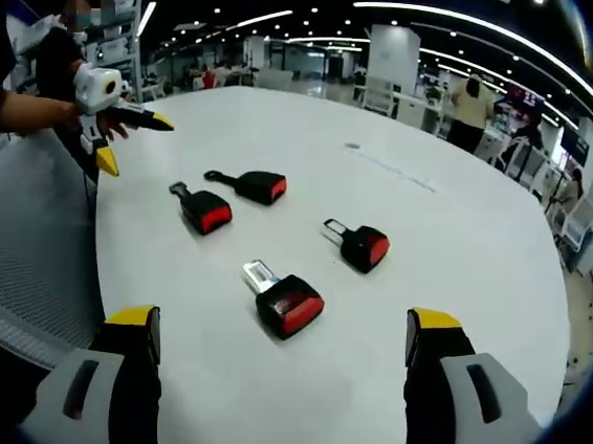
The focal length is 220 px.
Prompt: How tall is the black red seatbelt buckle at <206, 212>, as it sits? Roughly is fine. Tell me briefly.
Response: Its top is 34 mm up.

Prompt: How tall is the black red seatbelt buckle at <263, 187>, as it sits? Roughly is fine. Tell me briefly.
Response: It stands 33 mm high.

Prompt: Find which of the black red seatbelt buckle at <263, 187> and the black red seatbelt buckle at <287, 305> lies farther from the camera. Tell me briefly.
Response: The black red seatbelt buckle at <263, 187> is deeper.

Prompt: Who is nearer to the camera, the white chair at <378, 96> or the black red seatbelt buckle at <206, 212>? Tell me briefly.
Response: The black red seatbelt buckle is closer.

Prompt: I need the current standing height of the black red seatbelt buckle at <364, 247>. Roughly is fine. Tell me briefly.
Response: It's 33 mm tall.

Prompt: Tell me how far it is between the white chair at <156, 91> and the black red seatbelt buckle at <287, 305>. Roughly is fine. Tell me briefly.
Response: Somewhere around 5360 mm.

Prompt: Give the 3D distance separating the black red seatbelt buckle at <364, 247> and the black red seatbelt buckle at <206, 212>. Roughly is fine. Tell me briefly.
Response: Close to 195 mm.

